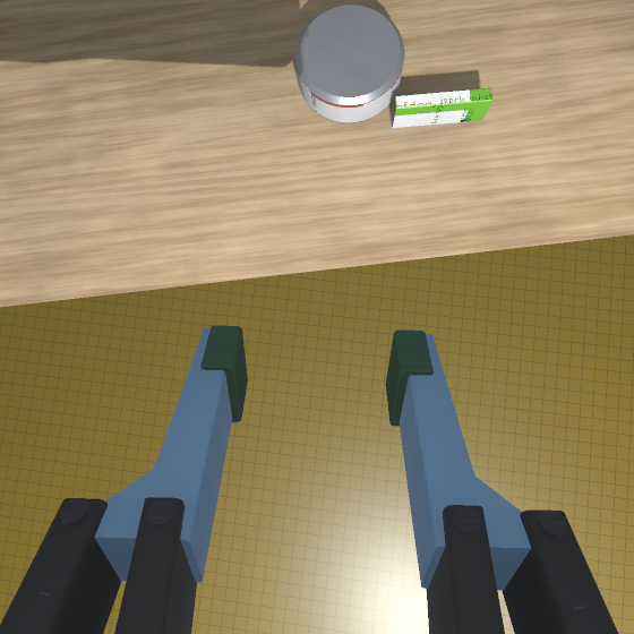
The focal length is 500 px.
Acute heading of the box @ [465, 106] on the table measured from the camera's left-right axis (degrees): 4 degrees
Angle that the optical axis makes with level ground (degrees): 82 degrees
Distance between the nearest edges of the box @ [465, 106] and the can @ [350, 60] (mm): 7 mm
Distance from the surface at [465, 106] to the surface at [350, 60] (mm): 96 mm
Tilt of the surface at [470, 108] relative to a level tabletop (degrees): 89 degrees
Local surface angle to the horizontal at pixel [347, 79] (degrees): 0 degrees
